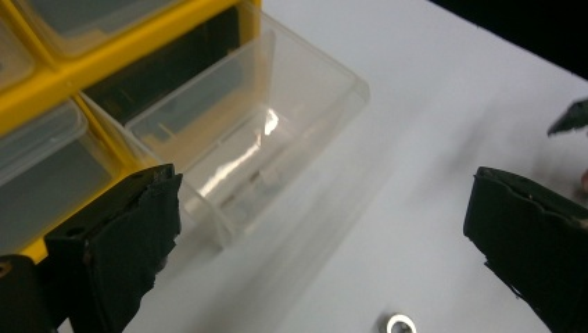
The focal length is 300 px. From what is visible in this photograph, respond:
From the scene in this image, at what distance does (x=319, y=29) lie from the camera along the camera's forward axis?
0.359m

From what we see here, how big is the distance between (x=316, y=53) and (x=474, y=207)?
5.49 inches

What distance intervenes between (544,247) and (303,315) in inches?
6.73

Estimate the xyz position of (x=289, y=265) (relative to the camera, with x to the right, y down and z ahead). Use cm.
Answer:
(-0.4, 7.3, 22.1)

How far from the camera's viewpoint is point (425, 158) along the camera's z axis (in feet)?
0.929

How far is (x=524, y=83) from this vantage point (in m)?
0.353

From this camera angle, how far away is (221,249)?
221mm

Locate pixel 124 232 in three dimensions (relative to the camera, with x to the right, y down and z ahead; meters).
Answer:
(-0.037, 0.014, 0.065)

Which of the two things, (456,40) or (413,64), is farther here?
(456,40)

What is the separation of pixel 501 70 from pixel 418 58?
10.5cm

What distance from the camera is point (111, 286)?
6.1cm

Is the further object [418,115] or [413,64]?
[413,64]

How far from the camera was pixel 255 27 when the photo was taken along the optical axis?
8.22 inches

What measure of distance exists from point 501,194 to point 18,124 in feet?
0.605

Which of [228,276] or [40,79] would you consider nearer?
[40,79]

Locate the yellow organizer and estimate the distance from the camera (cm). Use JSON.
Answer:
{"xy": [83, 63], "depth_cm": 14.0}

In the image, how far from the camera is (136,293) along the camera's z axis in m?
0.069

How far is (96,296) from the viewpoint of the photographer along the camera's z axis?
0.191 ft
